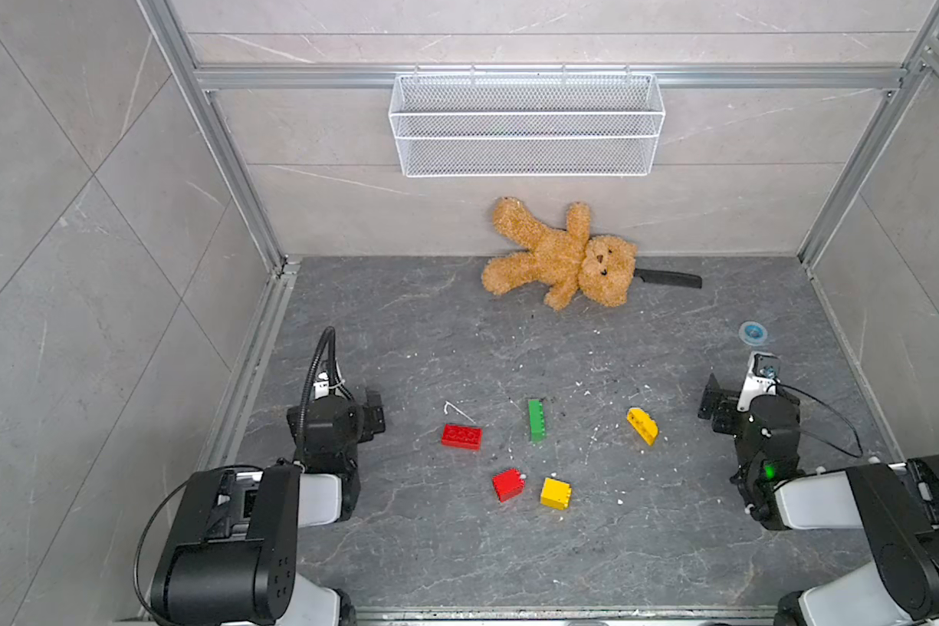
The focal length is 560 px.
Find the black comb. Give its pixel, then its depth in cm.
(673, 278), 119.6 cm
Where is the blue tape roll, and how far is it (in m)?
(753, 334), 1.103 m
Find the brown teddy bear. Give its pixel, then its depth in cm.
(569, 260), 113.4 cm
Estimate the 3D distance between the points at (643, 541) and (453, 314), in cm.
54.8
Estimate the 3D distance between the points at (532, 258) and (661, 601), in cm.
64.9
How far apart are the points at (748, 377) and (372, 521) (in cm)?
61.8
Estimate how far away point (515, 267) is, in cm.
111.7
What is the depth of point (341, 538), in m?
0.858
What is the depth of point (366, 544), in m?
0.853
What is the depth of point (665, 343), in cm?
109.6
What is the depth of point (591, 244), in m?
1.119
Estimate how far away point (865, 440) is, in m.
0.971
